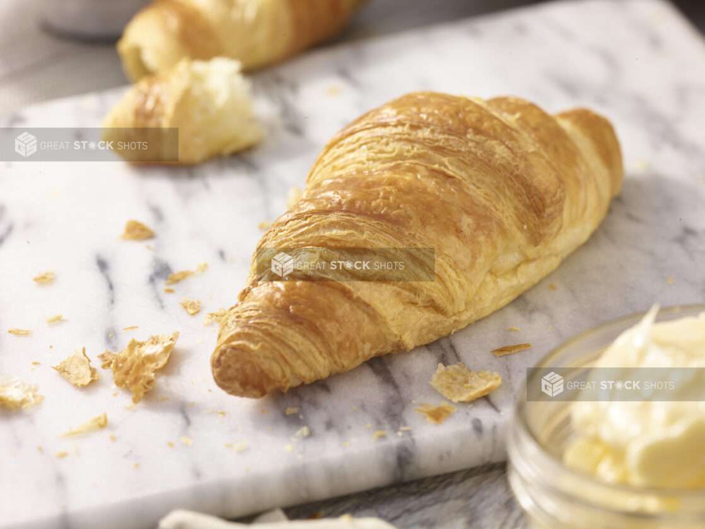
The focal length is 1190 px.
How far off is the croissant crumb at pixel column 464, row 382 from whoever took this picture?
Approx. 0.322 meters

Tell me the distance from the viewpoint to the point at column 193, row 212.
Approx. 0.402 meters

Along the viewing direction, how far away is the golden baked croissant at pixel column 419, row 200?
Approx. 0.333 meters

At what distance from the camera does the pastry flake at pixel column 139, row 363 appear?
Approx. 0.328 meters

